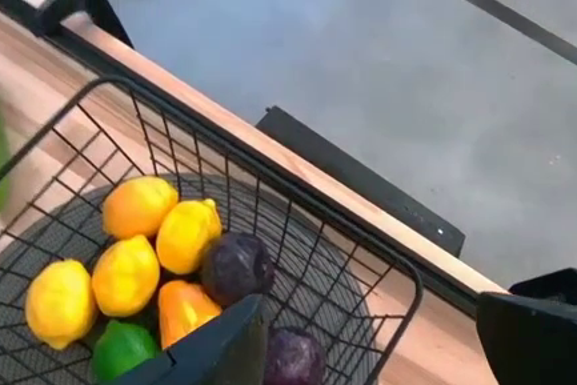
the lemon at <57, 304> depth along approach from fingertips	20.2 cm.
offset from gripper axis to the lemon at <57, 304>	23.0 cm left; 11.4 cm down.
